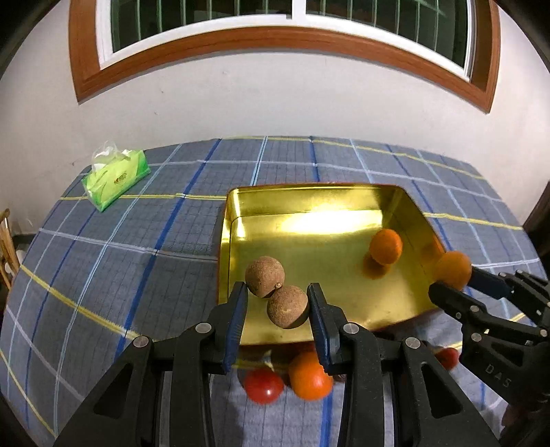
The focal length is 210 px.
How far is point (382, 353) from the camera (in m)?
0.064
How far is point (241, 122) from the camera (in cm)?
54.4
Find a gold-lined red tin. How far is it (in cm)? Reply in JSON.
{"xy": [308, 187], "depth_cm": 25.1}
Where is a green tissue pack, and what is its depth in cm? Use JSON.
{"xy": [115, 182], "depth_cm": 29.5}
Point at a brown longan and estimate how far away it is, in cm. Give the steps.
Pixel: (286, 306)
Edges: (266, 307), (307, 307)
Size in pixels = 307 - 266 = 41 px
Real size ≈ 2.1 cm
Depth = focal length · real size / size in pixels = 210 · 2.1 / 41 = 10.8 cm
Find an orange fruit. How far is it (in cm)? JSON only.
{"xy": [310, 377], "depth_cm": 12.2}
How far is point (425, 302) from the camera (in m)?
0.191
